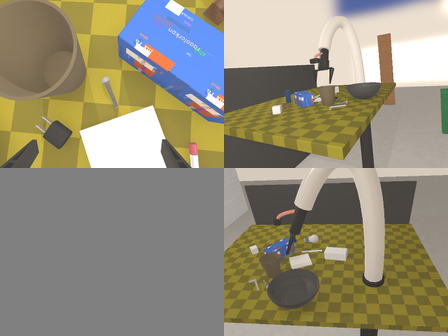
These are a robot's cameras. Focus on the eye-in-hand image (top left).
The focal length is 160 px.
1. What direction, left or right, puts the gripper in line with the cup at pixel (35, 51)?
left
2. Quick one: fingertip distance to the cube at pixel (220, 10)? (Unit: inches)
8.0 inches
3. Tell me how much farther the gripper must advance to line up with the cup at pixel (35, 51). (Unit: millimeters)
98 millimeters
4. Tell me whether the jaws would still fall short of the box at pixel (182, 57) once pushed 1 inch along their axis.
yes
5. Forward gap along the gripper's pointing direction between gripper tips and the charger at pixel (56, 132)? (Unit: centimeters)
6.8 centimeters
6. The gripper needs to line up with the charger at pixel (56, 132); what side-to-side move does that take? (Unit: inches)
left 2.3 inches
